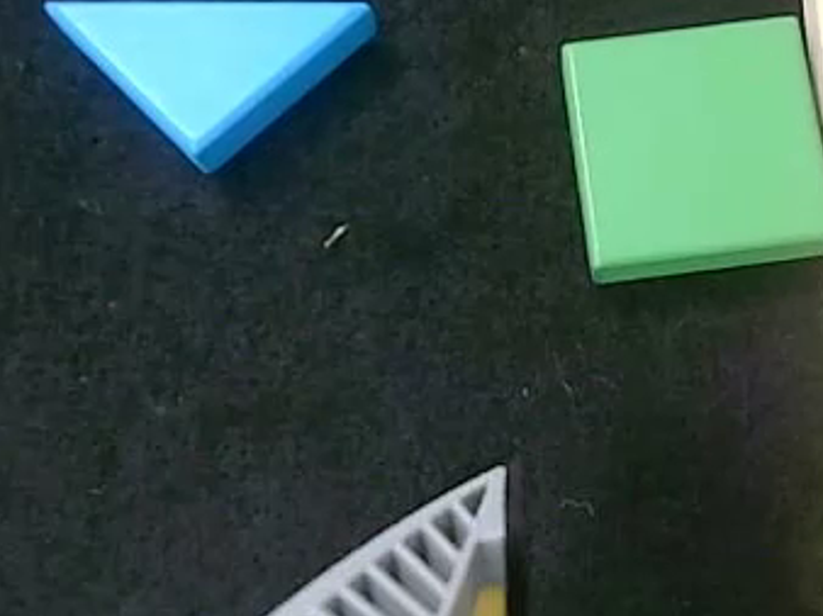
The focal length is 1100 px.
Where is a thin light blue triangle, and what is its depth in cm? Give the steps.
Position in the image: (215, 62)
Edge pixels: (210, 1), (210, 171)
Span in pixels = 171 - 1 = 170 px
Actual span ≈ 2.5 cm
Distance from the camera = focal length · actual span / span in pixels = 1100 · 2.5 / 170 = 16.2 cm
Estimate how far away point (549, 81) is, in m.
0.17
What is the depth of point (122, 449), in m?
0.15
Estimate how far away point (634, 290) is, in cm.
15.9
